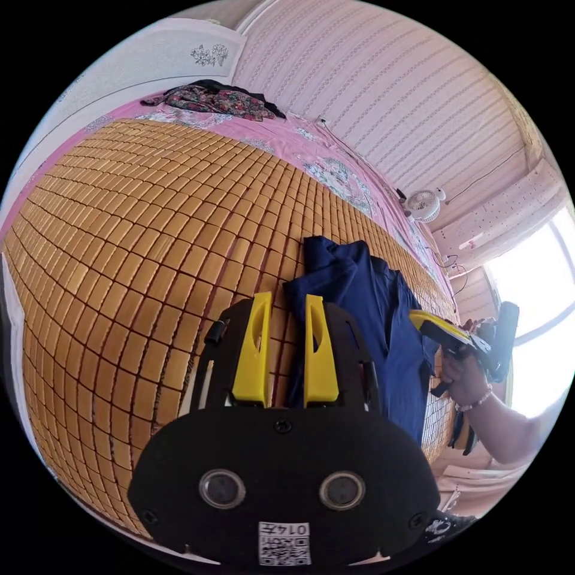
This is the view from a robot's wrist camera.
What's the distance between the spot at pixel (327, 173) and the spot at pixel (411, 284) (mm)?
443
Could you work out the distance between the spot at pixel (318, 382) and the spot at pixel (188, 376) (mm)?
129
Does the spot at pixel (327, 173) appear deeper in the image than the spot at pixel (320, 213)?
yep
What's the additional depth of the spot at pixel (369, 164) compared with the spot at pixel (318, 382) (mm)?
877
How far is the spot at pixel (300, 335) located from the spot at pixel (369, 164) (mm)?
1374
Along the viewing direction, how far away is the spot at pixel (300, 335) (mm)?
201
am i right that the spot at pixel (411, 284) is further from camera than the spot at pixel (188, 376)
yep
